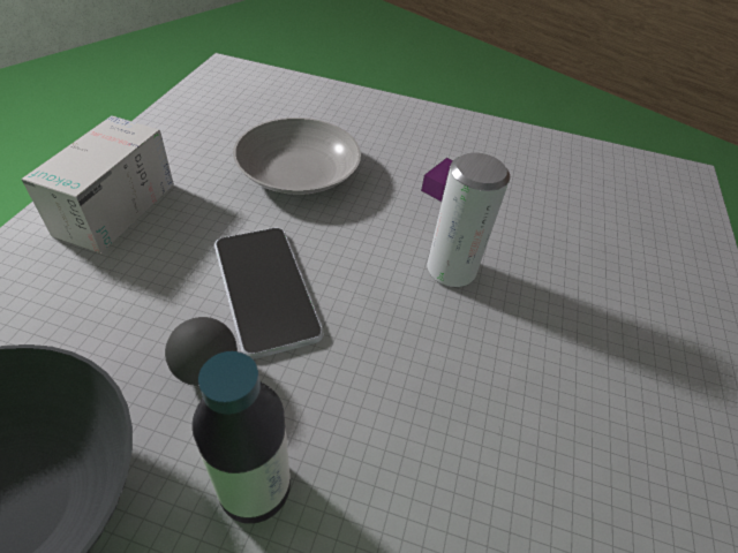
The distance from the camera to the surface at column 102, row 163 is 50.0 centimeters.
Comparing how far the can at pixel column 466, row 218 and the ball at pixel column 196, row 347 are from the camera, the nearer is the ball.
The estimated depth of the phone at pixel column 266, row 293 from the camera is 49.1 centimeters.
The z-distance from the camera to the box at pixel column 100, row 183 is 48.8 centimeters.
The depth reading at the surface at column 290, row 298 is 48.8 centimeters.
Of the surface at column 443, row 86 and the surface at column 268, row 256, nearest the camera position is the surface at column 268, row 256.
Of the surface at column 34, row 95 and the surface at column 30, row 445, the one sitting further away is the surface at column 34, row 95.
